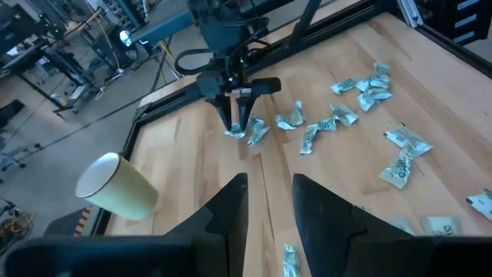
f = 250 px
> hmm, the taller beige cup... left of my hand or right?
Left
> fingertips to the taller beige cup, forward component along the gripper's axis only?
0.272 meters
